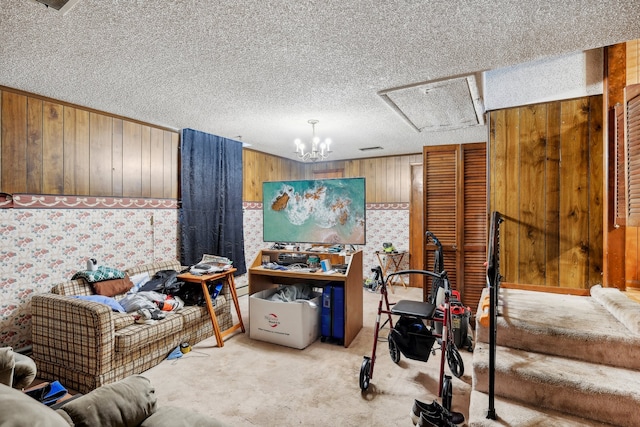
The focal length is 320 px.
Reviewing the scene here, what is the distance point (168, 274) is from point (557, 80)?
3950mm

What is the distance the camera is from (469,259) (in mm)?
3559

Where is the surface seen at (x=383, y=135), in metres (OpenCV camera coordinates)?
(0.87, -1.06, 4.30)

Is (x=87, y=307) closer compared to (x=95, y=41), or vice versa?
(x=95, y=41)

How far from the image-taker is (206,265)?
131 inches

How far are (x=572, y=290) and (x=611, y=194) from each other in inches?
32.5

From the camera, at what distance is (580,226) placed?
257cm

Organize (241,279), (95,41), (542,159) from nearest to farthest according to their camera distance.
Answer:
(95,41), (542,159), (241,279)

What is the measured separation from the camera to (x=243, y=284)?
16.1 ft

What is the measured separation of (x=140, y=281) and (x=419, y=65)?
10.5ft

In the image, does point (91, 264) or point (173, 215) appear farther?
point (173, 215)

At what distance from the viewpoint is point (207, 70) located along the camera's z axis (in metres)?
2.29

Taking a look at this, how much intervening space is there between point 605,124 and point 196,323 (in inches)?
153

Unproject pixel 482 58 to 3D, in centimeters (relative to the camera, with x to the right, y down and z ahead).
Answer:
(108, -103, 210)

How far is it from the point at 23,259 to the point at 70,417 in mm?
2363

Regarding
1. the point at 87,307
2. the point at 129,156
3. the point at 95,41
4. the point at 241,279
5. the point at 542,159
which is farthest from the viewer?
the point at 241,279

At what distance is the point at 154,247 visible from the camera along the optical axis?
371 centimetres

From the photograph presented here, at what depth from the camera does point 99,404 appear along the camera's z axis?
1.12 m

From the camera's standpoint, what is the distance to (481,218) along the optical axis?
11.6 ft

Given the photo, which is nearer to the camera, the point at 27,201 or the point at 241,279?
the point at 27,201

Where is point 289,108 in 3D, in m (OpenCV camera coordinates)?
(-0.30, -1.04, 3.12)

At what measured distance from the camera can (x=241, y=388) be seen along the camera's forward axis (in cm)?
234

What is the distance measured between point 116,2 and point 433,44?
174 cm
